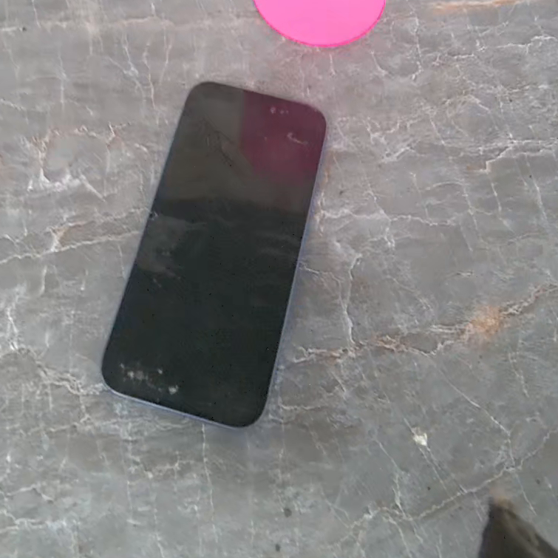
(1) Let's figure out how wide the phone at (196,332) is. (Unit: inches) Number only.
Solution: 2.7
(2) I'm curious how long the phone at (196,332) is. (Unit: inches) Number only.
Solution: 5.7
